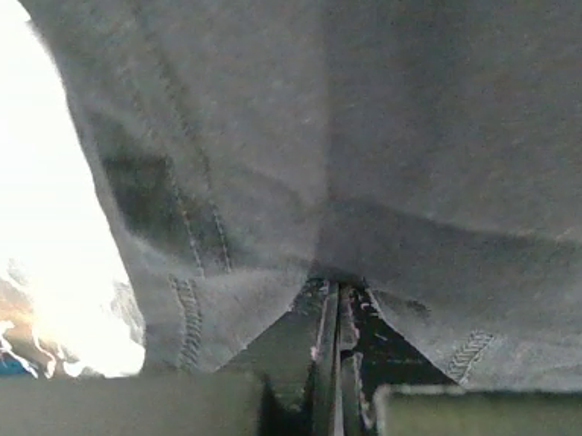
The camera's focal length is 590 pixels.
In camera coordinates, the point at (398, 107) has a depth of 12.1 cm.
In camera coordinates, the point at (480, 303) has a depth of 14.8 cm.
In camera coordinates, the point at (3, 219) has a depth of 17.9 cm.
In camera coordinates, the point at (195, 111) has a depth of 13.8 cm.
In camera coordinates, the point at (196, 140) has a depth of 14.2 cm.
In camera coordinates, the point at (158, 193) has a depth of 15.5 cm.
